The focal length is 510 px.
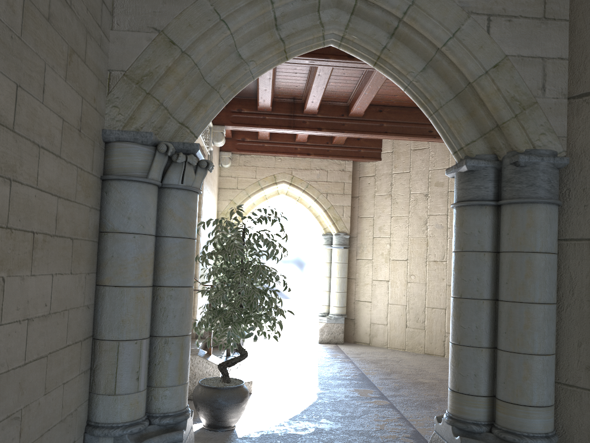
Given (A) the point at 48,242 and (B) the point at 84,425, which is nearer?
(A) the point at 48,242

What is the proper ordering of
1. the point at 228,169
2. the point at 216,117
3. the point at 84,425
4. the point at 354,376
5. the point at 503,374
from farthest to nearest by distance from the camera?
the point at 228,169
the point at 216,117
the point at 354,376
the point at 503,374
the point at 84,425

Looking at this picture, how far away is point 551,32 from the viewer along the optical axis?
2.42m

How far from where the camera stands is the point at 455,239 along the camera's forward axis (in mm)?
2601

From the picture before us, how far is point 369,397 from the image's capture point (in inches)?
186

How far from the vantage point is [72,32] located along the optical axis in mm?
1839

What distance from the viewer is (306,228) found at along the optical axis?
1002 cm

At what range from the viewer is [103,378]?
7.15 ft

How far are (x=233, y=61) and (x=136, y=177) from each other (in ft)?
2.46

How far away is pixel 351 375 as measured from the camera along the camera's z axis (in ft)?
18.8

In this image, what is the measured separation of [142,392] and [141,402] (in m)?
0.05

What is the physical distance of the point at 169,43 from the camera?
2.29 m

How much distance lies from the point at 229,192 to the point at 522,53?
606 centimetres

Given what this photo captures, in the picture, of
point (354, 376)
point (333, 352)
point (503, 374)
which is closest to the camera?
point (503, 374)

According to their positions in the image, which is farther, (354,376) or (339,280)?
(339,280)

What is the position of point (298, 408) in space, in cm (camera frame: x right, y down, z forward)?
(3, 136, 428)

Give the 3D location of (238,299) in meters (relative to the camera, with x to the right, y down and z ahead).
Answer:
(-0.39, 0.37, 3.51)

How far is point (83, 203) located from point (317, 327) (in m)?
6.50

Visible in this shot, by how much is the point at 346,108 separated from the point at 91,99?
4918 mm

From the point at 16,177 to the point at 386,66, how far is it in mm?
1807

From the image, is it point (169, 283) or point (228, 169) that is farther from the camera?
point (228, 169)

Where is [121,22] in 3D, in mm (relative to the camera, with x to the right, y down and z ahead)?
(-776, -995, 2279)

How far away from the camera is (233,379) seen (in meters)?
3.81
